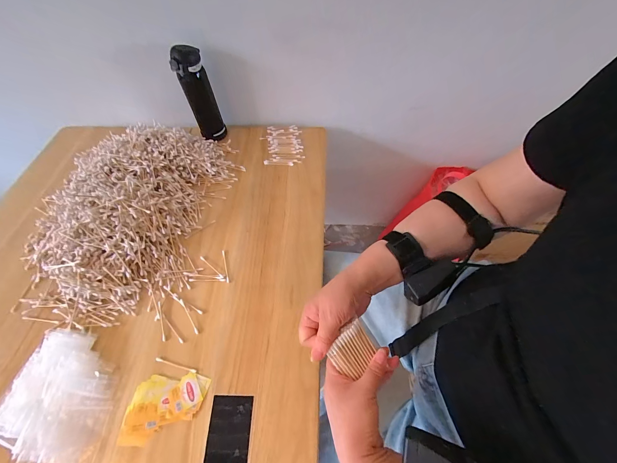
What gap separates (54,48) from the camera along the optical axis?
59.0 cm

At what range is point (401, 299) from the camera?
43.7 centimetres

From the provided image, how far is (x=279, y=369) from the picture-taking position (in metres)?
0.42

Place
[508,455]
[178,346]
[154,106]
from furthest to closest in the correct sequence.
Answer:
[154,106] > [178,346] > [508,455]

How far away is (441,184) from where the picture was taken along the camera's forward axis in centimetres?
85.0

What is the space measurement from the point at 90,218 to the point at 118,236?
0.177 feet

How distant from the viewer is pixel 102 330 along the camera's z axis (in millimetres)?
451

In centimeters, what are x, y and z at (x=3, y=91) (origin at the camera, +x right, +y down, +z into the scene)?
(-76.9, -35.3, 66.6)

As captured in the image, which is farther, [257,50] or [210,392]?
[257,50]

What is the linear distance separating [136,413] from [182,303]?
16.6cm

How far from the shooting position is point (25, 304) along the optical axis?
0.48 metres

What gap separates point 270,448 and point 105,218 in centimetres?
47.0

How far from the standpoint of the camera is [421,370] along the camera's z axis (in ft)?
1.22

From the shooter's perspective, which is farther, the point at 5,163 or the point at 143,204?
the point at 5,163

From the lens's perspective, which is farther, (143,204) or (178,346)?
(143,204)

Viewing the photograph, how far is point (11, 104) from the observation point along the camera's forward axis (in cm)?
69.6

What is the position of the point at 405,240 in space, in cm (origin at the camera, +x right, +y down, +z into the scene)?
(13.0, 1.2, 35.2)

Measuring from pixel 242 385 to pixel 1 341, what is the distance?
427 mm

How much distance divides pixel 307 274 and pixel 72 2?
67.4cm

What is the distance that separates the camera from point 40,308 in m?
0.47

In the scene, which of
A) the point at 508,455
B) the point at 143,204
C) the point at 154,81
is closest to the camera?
the point at 508,455

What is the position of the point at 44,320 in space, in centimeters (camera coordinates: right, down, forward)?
(-46.9, 15.8, 46.9)

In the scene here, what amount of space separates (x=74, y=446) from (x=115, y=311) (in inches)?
7.40
